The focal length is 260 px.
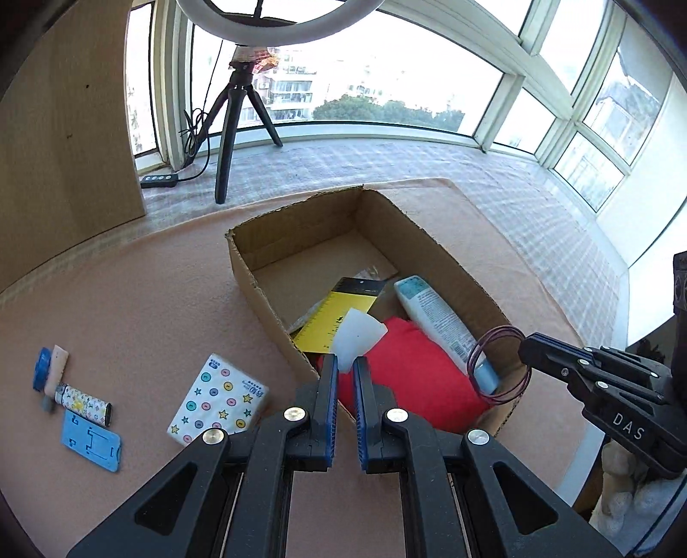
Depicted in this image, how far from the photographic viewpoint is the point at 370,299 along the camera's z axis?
0.760 ft

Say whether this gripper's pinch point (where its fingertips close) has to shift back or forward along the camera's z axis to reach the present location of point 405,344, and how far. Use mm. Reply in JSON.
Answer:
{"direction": "forward", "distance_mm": 75}

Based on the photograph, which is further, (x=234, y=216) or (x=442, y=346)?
(x=234, y=216)

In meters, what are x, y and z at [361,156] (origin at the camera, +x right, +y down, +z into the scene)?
(0.032, -0.268, 0.470)

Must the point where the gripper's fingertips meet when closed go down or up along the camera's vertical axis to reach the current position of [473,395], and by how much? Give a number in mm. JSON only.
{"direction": "down", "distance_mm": 44}

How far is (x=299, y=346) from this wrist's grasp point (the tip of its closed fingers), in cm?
8.8

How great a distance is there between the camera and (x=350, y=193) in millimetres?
276

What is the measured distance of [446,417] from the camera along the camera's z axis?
15.8cm

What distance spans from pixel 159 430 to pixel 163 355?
69 mm

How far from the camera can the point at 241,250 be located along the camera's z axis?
228mm

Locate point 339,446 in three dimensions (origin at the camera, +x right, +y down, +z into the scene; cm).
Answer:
(-0.5, 12.5, 18.9)

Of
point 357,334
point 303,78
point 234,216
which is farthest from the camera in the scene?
point 303,78

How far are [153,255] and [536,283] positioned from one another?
1.865 feet

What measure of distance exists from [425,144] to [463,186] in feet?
0.625

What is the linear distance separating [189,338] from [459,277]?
0.870 ft

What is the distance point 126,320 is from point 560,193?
4.734ft

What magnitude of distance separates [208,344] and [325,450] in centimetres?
18.6

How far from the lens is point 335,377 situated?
10.2 cm

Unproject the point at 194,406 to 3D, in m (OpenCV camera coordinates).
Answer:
(-0.109, 0.082, 0.156)

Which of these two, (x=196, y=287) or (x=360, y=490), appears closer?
(x=360, y=490)

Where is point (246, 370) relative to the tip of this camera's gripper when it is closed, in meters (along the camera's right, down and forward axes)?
(-0.084, 0.032, 0.077)

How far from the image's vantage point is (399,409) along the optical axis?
8.0 cm

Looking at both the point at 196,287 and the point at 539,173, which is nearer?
the point at 196,287

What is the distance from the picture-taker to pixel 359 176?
419 millimetres

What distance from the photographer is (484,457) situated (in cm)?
5.4

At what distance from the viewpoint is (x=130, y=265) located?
0.761 feet

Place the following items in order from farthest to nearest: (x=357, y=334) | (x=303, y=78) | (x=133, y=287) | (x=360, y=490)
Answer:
(x=303, y=78) > (x=133, y=287) > (x=360, y=490) > (x=357, y=334)
